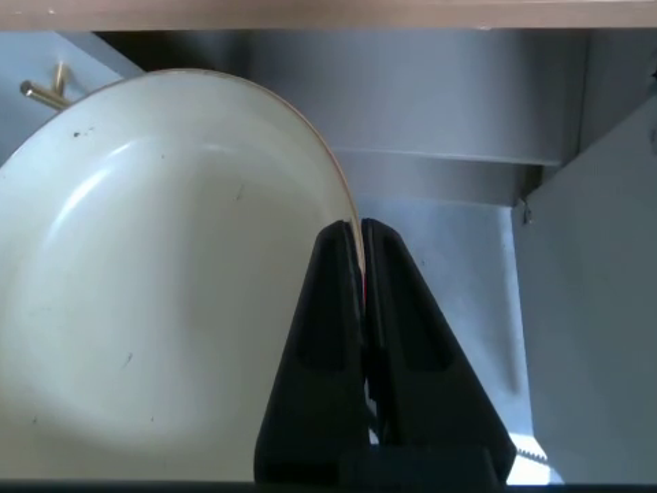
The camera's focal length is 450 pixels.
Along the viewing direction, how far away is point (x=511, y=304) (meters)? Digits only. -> 0.868
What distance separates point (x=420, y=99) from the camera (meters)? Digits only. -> 0.549
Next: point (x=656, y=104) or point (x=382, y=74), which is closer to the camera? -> point (x=656, y=104)
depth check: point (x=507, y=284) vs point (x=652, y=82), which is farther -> point (x=507, y=284)
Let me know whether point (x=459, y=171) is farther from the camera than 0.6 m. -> yes
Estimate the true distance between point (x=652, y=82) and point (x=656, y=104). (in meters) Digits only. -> 0.015
